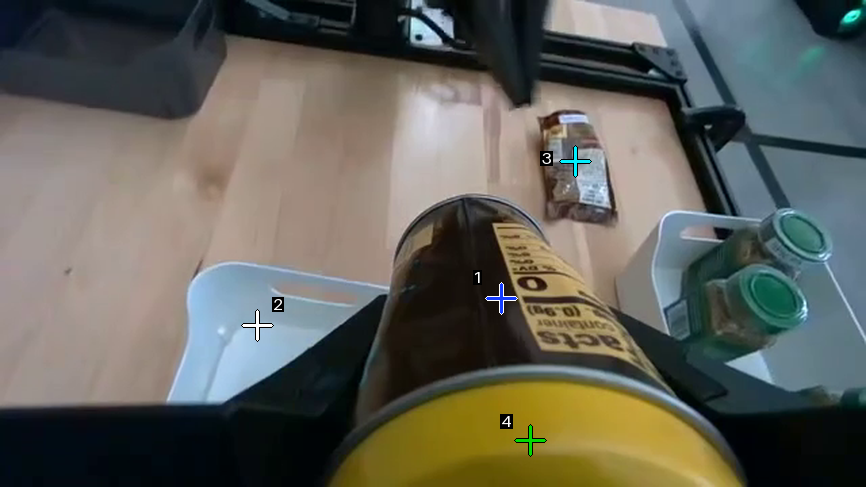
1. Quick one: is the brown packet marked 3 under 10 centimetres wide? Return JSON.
{"result": true}
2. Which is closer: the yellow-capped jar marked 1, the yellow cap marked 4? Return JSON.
{"result": "yellow cap"}
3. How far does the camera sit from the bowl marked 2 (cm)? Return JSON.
{"result_cm": 32.5}
